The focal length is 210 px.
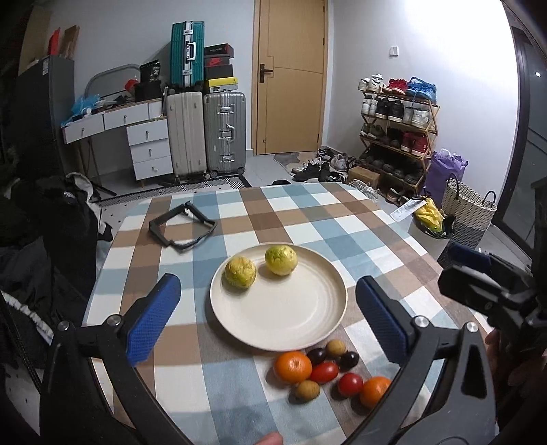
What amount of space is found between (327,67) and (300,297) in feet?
8.919

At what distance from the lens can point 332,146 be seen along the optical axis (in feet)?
8.377

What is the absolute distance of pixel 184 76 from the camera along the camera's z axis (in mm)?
1318

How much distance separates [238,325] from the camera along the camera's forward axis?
0.853ft

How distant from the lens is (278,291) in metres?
0.322

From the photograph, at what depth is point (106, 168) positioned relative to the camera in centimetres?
173.1

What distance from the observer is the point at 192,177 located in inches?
69.81

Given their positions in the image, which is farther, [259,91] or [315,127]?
[315,127]

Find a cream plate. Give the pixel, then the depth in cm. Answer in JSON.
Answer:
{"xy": [280, 318], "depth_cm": 27.9}

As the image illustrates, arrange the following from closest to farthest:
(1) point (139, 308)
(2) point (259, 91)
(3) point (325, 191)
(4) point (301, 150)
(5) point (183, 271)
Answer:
(1) point (139, 308) < (5) point (183, 271) < (3) point (325, 191) < (2) point (259, 91) < (4) point (301, 150)

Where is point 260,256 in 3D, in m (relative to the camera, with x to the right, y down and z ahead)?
(-0.013, 0.076, 0.379)

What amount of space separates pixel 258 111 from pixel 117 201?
171.5 centimetres

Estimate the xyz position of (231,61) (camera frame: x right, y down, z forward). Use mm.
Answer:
(-366, -1573, 1718)

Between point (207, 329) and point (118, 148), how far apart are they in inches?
86.80

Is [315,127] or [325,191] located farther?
[315,127]

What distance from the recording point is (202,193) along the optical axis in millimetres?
610

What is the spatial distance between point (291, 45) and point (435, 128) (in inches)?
68.87

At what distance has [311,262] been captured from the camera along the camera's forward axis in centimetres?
36.4
